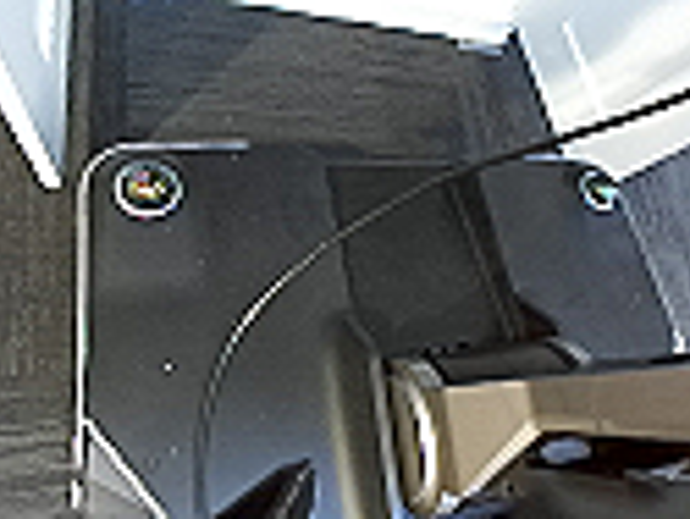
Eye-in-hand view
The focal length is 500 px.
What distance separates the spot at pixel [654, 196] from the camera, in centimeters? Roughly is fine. 106 cm.
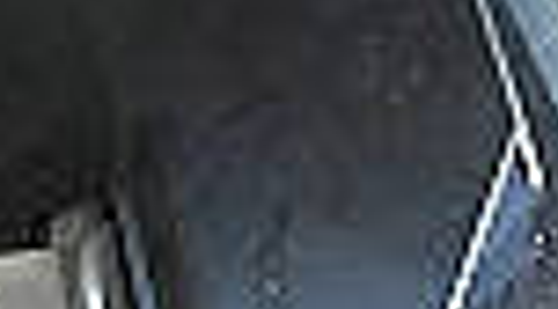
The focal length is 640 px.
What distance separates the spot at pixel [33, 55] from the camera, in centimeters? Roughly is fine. 48 cm.
